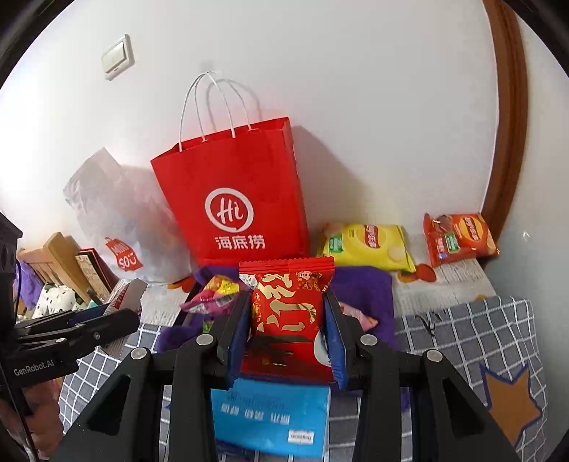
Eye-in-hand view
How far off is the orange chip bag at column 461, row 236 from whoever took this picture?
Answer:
367 mm.
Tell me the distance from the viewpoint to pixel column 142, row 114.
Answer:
351 mm.
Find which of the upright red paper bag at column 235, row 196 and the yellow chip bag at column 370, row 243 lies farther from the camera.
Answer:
The yellow chip bag.
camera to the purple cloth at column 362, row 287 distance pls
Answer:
350 mm.
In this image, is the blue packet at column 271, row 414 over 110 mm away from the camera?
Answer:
Yes.
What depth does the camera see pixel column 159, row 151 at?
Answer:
403 mm.
